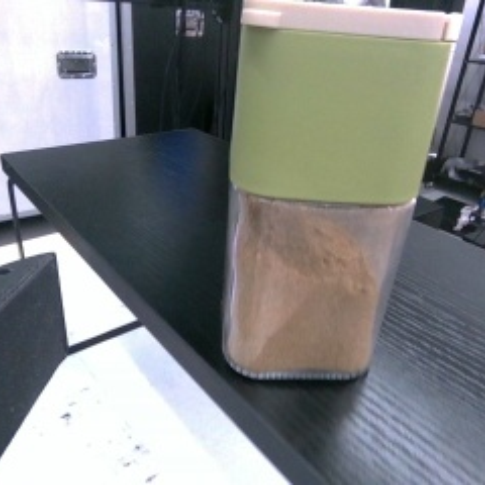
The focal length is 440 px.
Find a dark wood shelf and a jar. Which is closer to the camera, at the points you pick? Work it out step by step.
Dark wood shelf: at (142, 203), depth ≈ 30.0 cm
Jar: at (328, 190), depth ≈ 13.0 cm
Compare the depths: 13.0 < 30.0
Closer to the camera: jar
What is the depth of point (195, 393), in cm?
43.2
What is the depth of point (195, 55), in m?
2.076
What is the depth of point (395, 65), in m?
0.116
